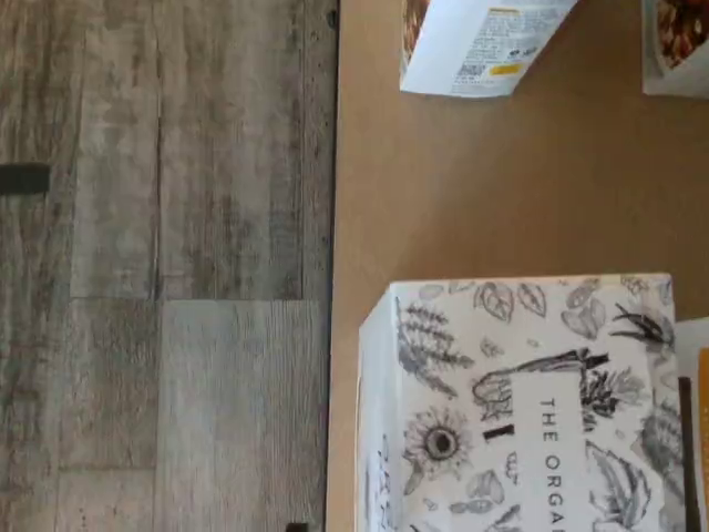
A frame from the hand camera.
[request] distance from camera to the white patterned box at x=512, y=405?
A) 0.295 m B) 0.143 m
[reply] B)
